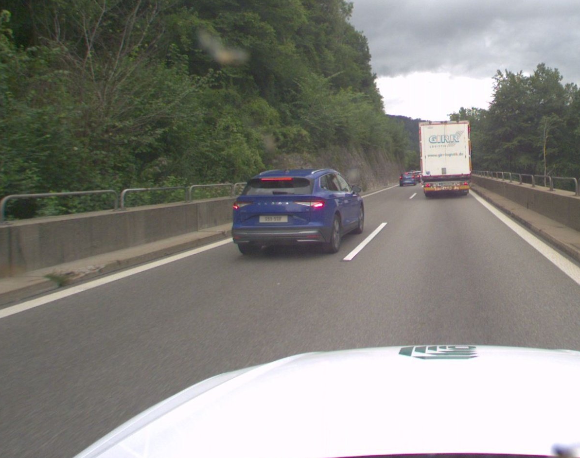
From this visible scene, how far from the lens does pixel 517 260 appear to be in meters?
7.07

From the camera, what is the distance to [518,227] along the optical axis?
1065 cm

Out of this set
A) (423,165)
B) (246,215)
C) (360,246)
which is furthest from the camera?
(423,165)

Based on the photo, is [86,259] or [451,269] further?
[86,259]

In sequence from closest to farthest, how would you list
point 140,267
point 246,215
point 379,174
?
1. point 246,215
2. point 140,267
3. point 379,174

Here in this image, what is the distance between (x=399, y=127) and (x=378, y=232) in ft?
220

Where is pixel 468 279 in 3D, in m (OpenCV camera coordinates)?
(2.37, 0.71, 6.08)

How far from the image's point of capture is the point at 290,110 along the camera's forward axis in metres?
27.7

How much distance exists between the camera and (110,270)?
8752mm

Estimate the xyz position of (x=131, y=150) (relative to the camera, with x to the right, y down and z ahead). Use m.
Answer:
(-5.17, -2.76, 18.47)

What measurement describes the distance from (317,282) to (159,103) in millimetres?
14767

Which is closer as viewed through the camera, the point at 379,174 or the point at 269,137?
the point at 269,137

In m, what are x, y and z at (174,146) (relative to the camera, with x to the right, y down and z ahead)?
(-4.02, -3.10, 19.41)

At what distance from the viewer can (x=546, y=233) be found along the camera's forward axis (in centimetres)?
883

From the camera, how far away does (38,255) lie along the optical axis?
335 inches

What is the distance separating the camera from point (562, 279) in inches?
225

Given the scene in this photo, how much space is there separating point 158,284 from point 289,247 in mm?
1789

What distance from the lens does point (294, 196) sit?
7600 millimetres

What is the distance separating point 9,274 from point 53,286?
747 mm

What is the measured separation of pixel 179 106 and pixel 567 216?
51.2 ft

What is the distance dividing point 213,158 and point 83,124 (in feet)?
22.5

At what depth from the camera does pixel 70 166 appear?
14.8 metres

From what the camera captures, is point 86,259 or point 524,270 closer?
point 524,270
